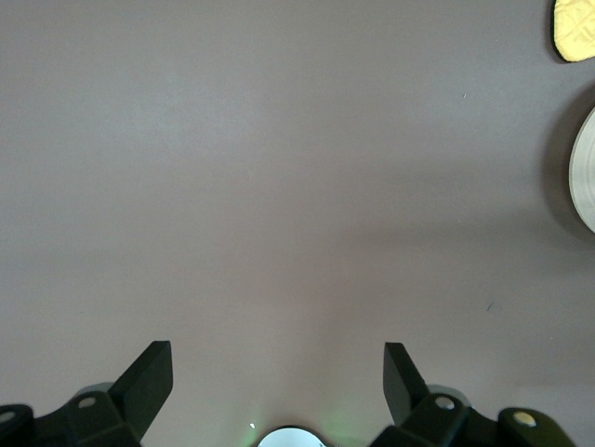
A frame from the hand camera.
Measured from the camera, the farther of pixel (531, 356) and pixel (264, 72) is pixel (531, 356).
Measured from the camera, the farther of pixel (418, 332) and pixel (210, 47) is pixel (418, 332).
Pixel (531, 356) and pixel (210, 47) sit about 0.796 m from each other.
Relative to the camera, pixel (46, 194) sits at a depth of 0.624 m.
